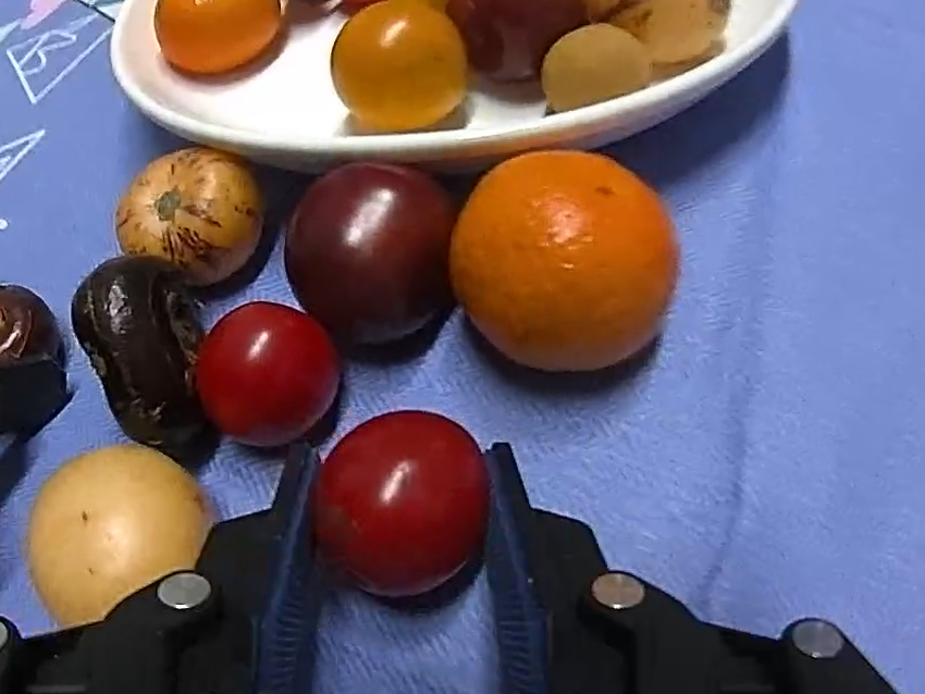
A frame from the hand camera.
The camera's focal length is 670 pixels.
### Is the red tomato at (404, 495) farther from the camera than the white plate at (276, 112), or is it the other way around? Answer in a sentence.
Looking at the red tomato at (404, 495) and the white plate at (276, 112), the one further back is the white plate.

### How far is the orange at (560, 249) from me, looking through this camera? Answer in a sentence.
Seen from the camera, the orange at (560, 249) lies at a depth of 11.9 cm.

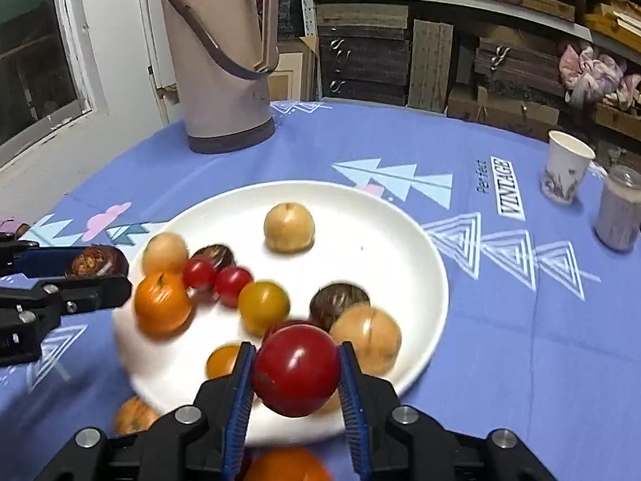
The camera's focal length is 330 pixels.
### Is the red tomato at (298, 367) farther from the camera than the white plate at (370, 244), or is it the other way around? Answer in a sentence.
Looking at the red tomato at (298, 367) and the white plate at (370, 244), the one further back is the white plate.

### How far is the tall tan thermos jug at (222, 61) from me, looking through this camera? Answer in a sentence.
Seen from the camera, the tall tan thermos jug at (222, 61) lies at a depth of 39.7 cm.

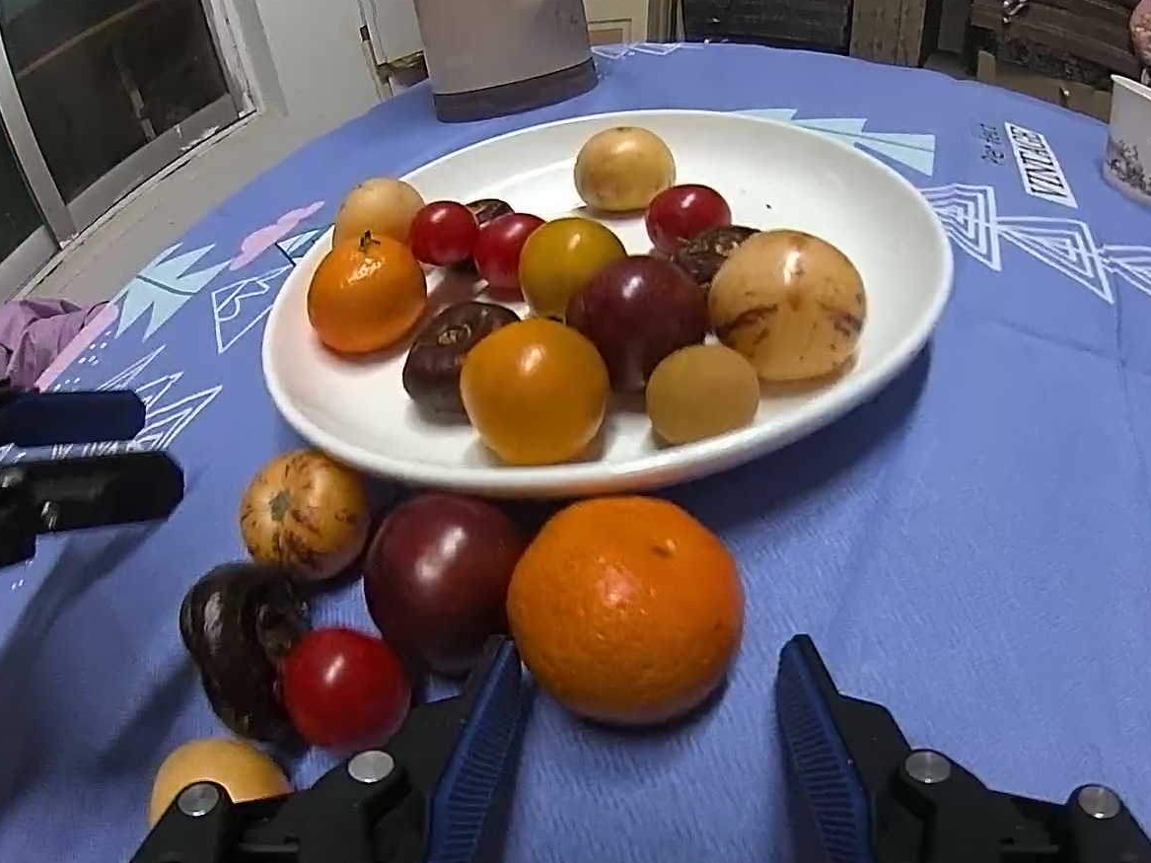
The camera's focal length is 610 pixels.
### Is the white plate at (780, 178) farther from the camera than the orange at (626, 601), or is it the other way around? Answer in a sentence.
Looking at the white plate at (780, 178) and the orange at (626, 601), the one further back is the white plate.

### How far is the red tomato at (347, 689) from me, looking through this camera? Answer in a sentence.
Seen from the camera, the red tomato at (347, 689) lies at a depth of 11.2 cm.

